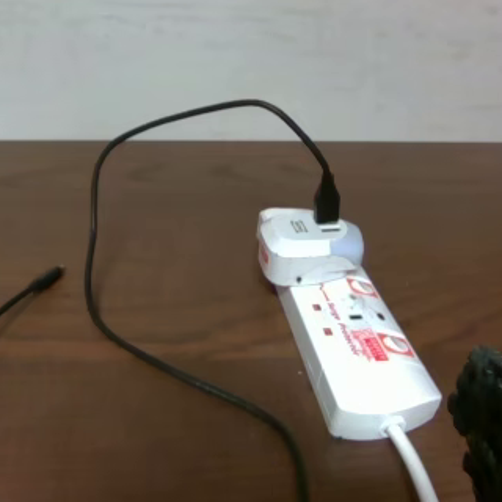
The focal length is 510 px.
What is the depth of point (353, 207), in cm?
48.3
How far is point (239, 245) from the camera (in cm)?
42.6
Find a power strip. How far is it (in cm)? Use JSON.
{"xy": [372, 383], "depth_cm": 27.4}
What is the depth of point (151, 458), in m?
0.262
